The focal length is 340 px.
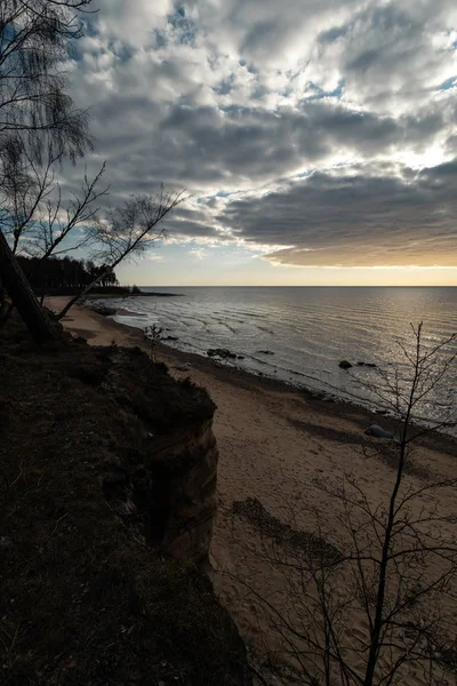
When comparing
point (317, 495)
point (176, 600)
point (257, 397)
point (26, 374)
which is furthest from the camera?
point (257, 397)

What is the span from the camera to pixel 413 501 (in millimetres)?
10148

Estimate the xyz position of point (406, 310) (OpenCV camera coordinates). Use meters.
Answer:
(40.11, -7.35, 77.25)

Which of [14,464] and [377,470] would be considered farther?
[377,470]

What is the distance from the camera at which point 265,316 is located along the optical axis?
220ft

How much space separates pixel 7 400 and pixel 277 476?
26.4 feet

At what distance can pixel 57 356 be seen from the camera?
8.21 meters

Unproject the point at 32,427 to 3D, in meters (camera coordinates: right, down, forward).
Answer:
(-3.13, 1.34, 5.46)

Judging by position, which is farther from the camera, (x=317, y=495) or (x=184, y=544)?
(x=317, y=495)

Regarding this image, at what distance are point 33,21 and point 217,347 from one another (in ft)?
102

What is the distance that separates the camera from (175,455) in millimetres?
6012

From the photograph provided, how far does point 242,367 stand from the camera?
27594 millimetres

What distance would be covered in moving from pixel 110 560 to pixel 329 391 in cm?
2065

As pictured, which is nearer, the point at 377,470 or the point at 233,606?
the point at 233,606

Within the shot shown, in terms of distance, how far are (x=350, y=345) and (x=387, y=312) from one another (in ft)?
136

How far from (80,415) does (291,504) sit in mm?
6438

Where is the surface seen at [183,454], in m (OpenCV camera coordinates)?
(-0.81, 2.00, 6.13)

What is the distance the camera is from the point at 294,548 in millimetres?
7539

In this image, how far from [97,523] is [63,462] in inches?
50.1

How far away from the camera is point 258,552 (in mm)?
7355

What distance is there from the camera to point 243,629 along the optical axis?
5.54 m

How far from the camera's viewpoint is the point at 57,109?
6.68 meters

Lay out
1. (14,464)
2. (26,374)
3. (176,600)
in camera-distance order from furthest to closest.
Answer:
(26,374) > (14,464) > (176,600)
